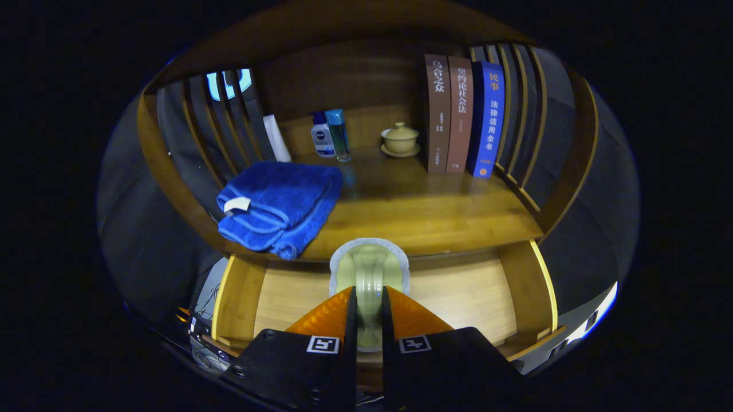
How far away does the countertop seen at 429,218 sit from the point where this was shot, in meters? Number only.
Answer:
0.256
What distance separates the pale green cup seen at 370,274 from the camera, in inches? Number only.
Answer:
5.3
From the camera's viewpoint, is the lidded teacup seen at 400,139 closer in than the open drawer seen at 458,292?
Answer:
Nope.
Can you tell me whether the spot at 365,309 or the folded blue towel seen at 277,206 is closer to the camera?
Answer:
spot at 365,309
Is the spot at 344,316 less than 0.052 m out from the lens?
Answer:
Nope.
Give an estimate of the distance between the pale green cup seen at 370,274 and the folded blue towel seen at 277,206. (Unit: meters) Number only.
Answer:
0.167
